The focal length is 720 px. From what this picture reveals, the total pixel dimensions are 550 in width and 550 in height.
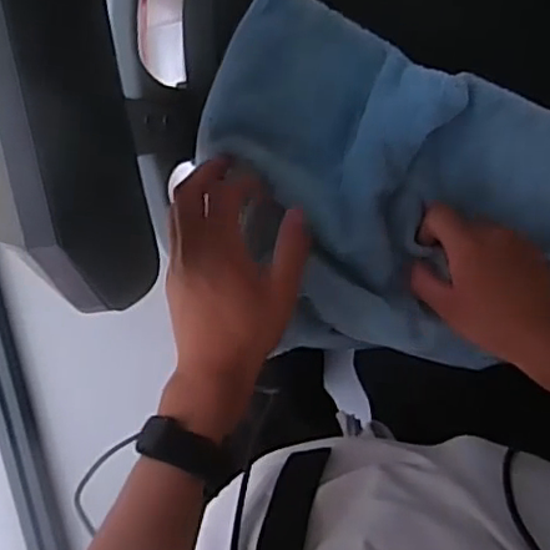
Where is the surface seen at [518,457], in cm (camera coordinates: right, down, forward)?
(17.9, 13.4, 53.0)

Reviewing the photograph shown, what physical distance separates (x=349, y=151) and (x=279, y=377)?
2.359 feet

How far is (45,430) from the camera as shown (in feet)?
4.44

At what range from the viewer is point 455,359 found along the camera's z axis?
55.7 centimetres

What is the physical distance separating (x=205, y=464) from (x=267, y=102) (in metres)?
0.24

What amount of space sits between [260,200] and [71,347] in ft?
3.17

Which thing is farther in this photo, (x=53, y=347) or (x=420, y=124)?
(x=53, y=347)

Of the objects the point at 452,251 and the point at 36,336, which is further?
the point at 36,336

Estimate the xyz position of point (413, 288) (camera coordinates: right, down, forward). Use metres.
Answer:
(0.098, 0.010, 0.507)

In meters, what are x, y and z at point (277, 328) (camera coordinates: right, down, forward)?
(0.002, 0.033, 0.442)

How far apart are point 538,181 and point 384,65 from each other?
14.2 centimetres

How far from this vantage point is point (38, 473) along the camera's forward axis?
4.272ft

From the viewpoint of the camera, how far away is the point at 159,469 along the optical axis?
416 mm

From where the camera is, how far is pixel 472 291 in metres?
0.48

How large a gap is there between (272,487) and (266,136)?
9.82 inches

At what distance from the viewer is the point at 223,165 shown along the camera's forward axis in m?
0.49

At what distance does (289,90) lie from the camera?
1.585ft

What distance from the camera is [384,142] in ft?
1.54

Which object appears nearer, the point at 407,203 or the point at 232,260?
the point at 232,260

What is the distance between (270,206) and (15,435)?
970 millimetres

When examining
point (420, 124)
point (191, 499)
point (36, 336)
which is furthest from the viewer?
point (36, 336)

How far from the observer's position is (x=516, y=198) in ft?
1.69

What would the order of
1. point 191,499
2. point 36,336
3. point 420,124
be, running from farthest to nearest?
point 36,336, point 420,124, point 191,499
